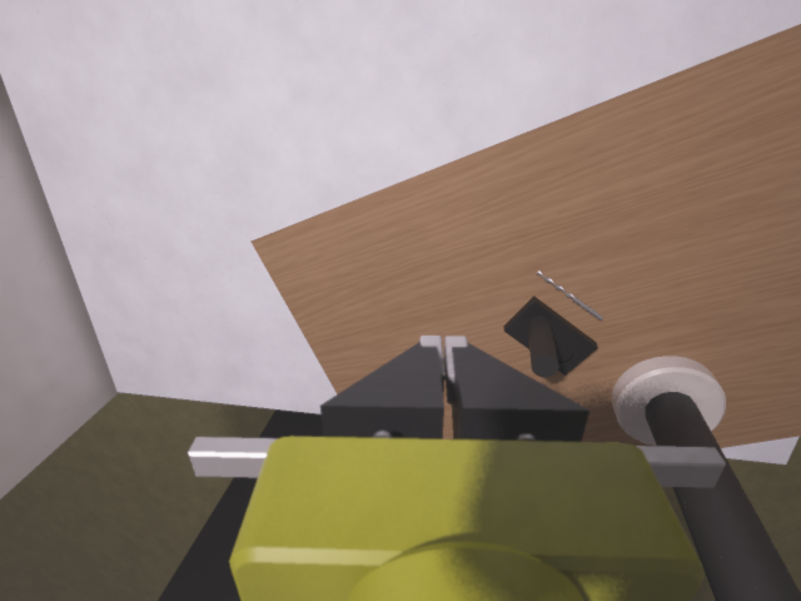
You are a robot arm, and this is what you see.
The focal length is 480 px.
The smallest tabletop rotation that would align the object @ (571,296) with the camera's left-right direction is 33 degrees.
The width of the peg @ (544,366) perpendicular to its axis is 2.0cm.
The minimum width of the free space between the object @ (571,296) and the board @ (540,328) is 1.7cm.
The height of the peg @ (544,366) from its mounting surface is 6.3cm.
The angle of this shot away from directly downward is 29 degrees.
